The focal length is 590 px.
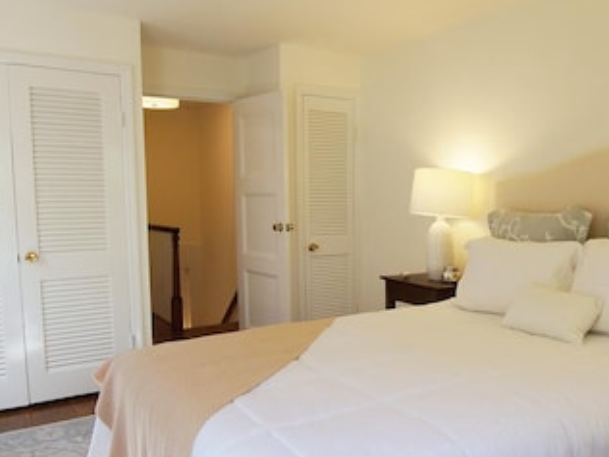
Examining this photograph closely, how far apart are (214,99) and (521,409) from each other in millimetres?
3960

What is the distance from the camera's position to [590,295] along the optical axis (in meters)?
2.24

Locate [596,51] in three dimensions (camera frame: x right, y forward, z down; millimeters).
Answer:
(1503, 2870, -921)

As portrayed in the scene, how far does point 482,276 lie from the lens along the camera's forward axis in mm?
2790

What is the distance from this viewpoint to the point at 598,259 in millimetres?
2321

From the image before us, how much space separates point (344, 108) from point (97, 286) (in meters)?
2.16

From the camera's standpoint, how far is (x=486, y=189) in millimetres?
3610

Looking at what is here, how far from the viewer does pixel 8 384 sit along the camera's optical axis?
389 cm

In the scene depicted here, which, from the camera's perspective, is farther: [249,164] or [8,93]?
[249,164]

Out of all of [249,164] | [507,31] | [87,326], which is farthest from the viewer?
[249,164]

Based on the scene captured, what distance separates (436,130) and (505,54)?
743mm

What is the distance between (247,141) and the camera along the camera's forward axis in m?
4.88

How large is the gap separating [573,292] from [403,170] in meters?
2.16

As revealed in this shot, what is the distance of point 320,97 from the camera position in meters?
4.60

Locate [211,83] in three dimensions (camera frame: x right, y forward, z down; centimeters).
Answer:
(-68, 490, -112)

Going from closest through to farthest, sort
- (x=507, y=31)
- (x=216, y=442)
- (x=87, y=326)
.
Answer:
(x=216, y=442) < (x=507, y=31) < (x=87, y=326)

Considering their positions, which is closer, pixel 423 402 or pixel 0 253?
pixel 423 402

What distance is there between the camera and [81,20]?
3946 millimetres

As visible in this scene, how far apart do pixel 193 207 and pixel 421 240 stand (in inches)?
149

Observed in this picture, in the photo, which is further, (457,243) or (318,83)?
(318,83)

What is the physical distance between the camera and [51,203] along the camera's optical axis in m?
3.96

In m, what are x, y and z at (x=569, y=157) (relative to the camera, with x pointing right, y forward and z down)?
(1.44, 3.04, -0.39)

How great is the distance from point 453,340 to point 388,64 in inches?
109
